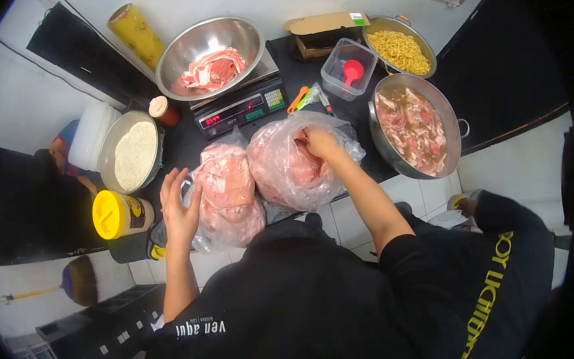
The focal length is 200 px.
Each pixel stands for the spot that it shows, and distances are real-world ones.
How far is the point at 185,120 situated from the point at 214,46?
322 mm

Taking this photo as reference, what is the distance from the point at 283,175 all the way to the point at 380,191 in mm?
213

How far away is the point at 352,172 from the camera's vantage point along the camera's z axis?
42.4cm

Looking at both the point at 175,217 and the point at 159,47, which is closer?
the point at 175,217

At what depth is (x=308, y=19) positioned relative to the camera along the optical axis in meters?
0.566

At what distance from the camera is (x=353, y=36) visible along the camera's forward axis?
2.269 feet

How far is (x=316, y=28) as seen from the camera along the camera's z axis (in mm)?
569

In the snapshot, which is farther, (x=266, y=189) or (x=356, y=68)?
(x=356, y=68)

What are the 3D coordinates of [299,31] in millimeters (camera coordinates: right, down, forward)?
(57, -523, 578)

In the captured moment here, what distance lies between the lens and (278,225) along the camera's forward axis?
55.1 centimetres

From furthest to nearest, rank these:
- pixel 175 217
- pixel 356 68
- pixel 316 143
pixel 356 68 > pixel 316 143 > pixel 175 217

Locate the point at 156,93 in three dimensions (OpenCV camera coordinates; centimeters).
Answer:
(-49.4, -33.6, 60.6)

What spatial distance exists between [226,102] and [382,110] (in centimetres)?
54.2

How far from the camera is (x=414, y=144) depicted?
1.989ft

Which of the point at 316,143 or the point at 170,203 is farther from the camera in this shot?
the point at 316,143

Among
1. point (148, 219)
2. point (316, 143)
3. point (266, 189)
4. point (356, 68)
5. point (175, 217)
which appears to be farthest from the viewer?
point (356, 68)

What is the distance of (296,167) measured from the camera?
525 millimetres

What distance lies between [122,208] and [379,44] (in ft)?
3.946

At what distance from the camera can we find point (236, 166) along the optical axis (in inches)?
22.37

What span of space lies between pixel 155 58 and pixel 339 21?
2.287 ft

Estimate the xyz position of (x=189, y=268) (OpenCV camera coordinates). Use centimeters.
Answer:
(-18.2, 17.0, 32.4)

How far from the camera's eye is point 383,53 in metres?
0.695

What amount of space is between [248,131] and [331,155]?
0.381 metres
